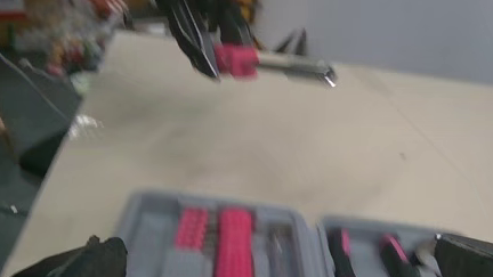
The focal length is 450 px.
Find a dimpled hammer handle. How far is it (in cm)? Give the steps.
Pixel: (234, 258)
Endpoints: (215, 270), (252, 272)
Size in pixels = √((252 - 215)² + (272 - 270)²) = 37 px
True size ≈ 2.1 cm
Depth = focal length × true size / size in pixels = 450 × 2.1 / 37 = 25.5 cm
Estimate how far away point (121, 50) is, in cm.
60.1
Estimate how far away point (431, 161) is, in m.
0.483
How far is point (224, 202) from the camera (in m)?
0.309
